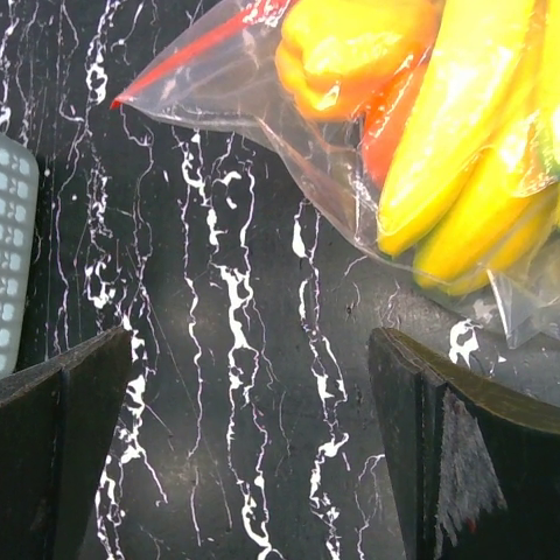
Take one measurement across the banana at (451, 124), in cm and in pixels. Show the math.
True span ≈ 3.2 cm
Edges: (412, 111), (487, 136)
Apparent span = √((487 - 412)² + (136 - 111)²) = 79 px
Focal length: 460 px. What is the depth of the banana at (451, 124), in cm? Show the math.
Depth = focal length · true span / apparent span = 460 · 3.2 / 79 = 18.6 cm
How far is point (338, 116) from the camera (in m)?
0.246
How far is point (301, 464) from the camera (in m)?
0.300
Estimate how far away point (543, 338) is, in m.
0.254
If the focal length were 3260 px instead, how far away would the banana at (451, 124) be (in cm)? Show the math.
Depth = focal length · true span / apparent span = 3260 · 3.2 / 79 = 132.1 cm
